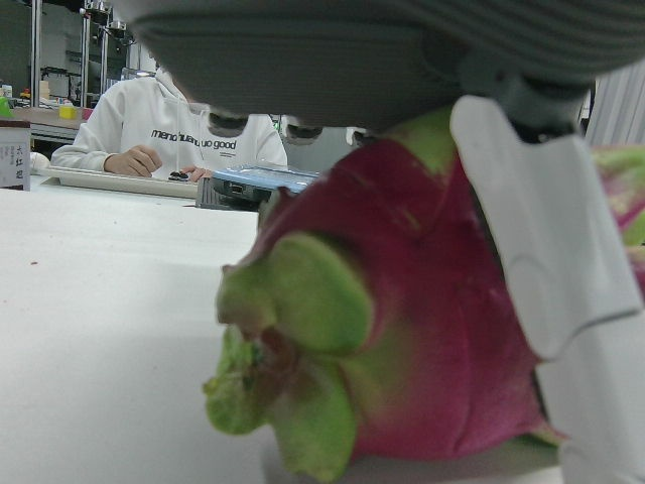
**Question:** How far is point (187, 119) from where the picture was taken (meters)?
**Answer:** About 1.285 meters from the camera.

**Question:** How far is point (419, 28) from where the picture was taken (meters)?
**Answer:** About 0.077 meters from the camera.

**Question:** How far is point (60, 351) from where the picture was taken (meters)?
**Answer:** About 0.176 meters from the camera.

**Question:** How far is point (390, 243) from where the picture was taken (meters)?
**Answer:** About 0.101 meters from the camera.

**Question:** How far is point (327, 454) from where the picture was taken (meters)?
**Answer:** About 0.108 meters from the camera.

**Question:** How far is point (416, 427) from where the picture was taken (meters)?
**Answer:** About 0.104 meters from the camera.

